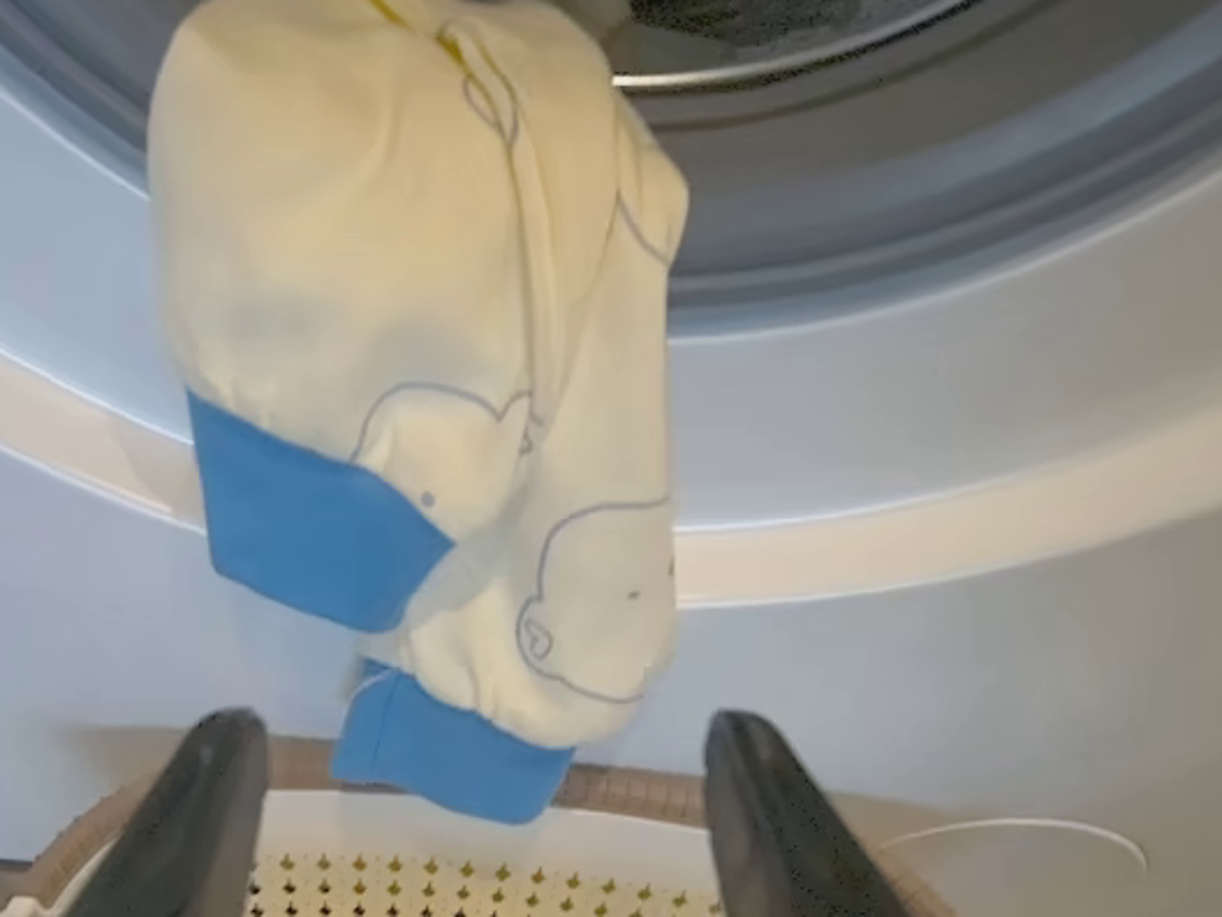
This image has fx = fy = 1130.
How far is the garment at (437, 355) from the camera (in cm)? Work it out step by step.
Actual span ≈ 10.6 cm
Endpoints: (190, 406), (662, 310)
Span in pixels = √((662 - 190)² + (406 - 310)²) = 482 px
Distance from the camera = focal length · actual span / span in pixels = 1130 · 10.6 / 482 = 24.9 cm
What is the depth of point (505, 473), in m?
0.250
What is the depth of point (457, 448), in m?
0.247
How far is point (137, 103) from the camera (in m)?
0.229
